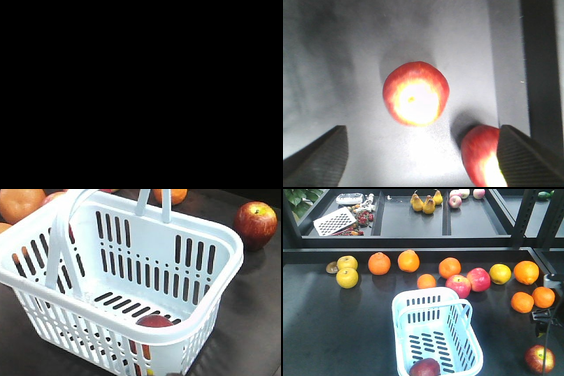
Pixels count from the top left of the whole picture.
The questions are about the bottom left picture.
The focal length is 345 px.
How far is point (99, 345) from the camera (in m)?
0.394
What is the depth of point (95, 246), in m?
0.532
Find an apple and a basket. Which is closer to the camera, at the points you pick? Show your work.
Apple: pixel (154, 321), depth ~ 41.3 cm
Basket: pixel (86, 309), depth ~ 32.7 cm
Compare the depths: 32.7 < 41.3
Closer: basket
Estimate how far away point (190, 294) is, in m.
0.503
